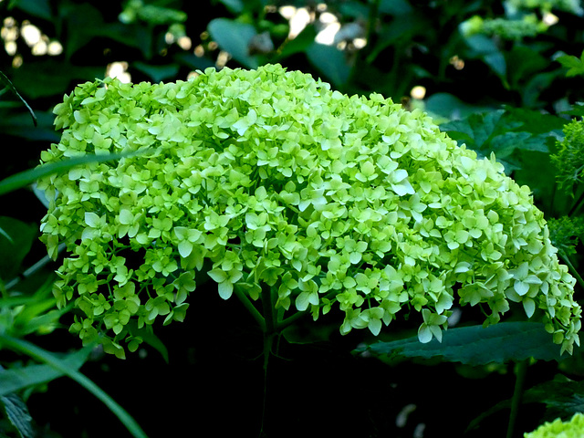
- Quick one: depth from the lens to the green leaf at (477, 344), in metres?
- The green leaf at (477, 344) sits about 0.416 m away.
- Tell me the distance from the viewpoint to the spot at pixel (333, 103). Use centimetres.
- 40.7 cm or so.
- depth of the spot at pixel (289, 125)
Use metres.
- 0.381 m from the camera.
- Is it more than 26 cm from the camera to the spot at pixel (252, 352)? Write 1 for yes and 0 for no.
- 1
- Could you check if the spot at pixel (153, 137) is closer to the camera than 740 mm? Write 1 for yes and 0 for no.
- 1
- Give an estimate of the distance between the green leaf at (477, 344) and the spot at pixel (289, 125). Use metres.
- roughly 0.111 m
